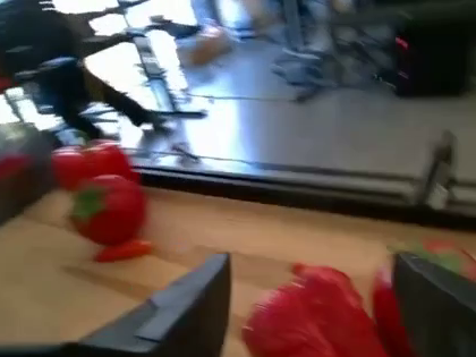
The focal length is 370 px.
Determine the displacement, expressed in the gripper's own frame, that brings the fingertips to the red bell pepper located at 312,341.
Right: 2mm, down: 65mm, forward: 44mm.
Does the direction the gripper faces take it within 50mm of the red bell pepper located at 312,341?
No.
